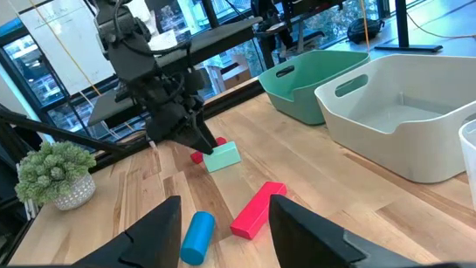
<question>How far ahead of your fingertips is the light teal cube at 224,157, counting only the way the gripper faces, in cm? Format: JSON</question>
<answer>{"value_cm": 37.3}</answer>
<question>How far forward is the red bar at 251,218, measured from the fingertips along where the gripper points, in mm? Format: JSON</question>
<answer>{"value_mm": 200}</answer>
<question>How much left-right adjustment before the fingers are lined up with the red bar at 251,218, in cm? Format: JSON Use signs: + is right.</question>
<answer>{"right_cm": 4.9}</answer>
